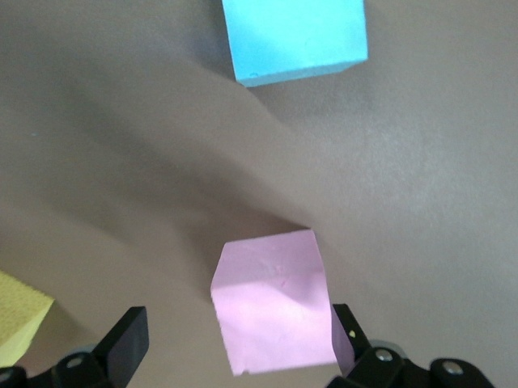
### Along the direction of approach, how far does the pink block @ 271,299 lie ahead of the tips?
0.7cm

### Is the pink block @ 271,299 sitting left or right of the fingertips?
right

